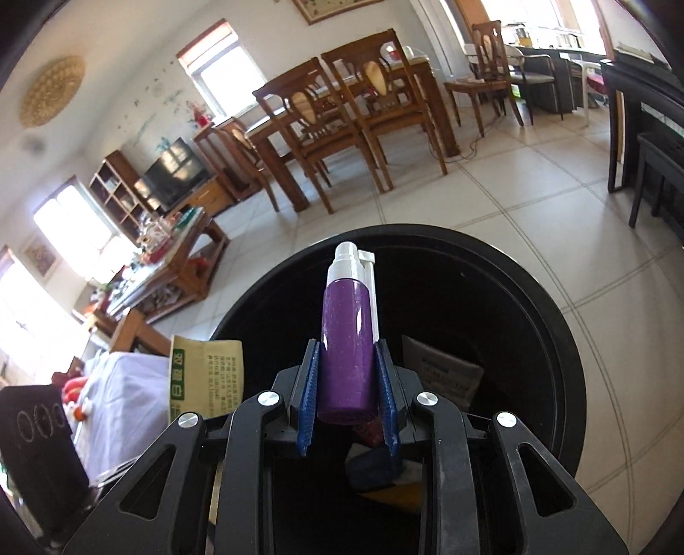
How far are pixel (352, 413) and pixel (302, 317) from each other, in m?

0.17 metres.

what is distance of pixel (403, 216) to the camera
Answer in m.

1.46 metres.

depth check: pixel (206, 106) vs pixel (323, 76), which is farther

Pixel (206, 106).

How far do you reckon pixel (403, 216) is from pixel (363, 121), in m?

0.66 metres.

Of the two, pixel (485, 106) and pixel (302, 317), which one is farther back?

Pixel (485, 106).

